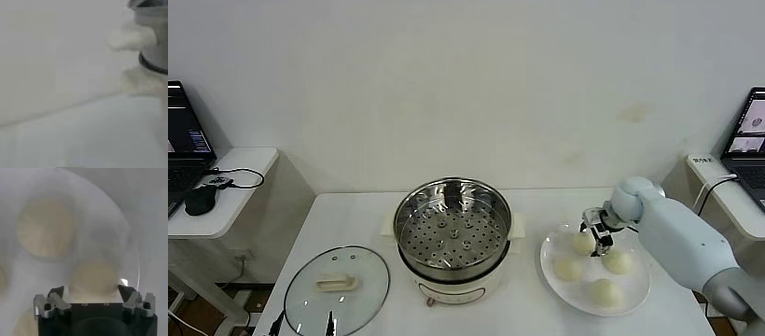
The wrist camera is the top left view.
Q: what depth is the spot at (89,34) at
Give it in mm. No need to be exact. Answer in JSON.
A: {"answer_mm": 723}
Q: what depth is the spot at (152,2) at
Give it in mm. No need to be exact. Answer in JSON.
A: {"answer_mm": 508}
Q: what depth is the spot at (140,43) at
Give it in mm. No need to be exact. Answer in JSON.
A: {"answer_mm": 400}
Q: what depth is the spot at (29,158) at
Give it in mm. No need to be exact. Answer in JSON.
A: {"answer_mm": 587}
Q: what depth is the spot at (43,60) at
Give it in mm. No need to be exact. Answer in JSON.
A: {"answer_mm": 723}
